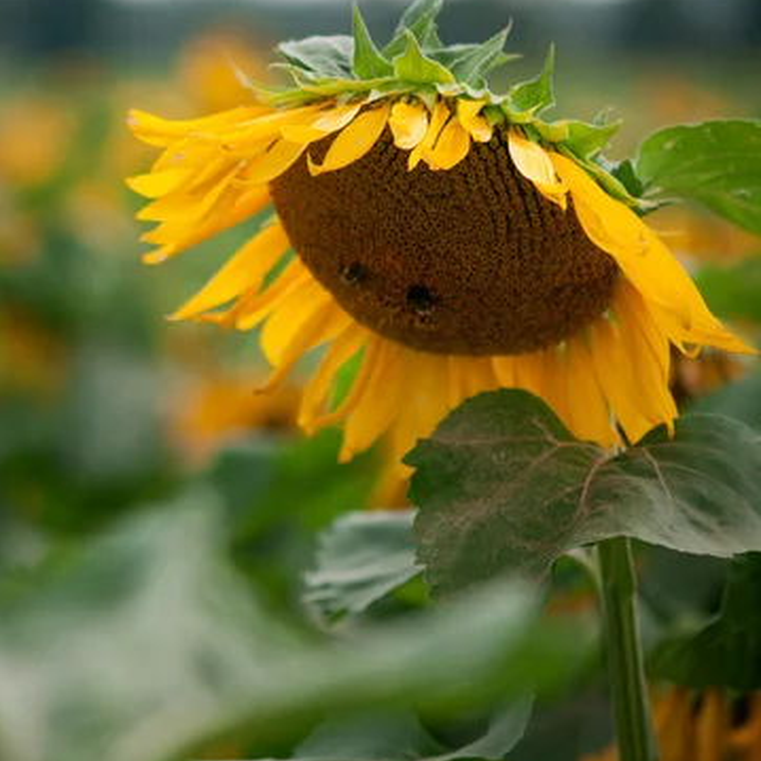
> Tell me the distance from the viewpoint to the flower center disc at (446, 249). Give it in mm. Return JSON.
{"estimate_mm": 866}
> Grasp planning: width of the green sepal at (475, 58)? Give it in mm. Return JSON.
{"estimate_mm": 18}
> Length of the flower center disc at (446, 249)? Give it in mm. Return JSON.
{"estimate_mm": 139}
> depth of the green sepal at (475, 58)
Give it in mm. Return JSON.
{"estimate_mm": 887}
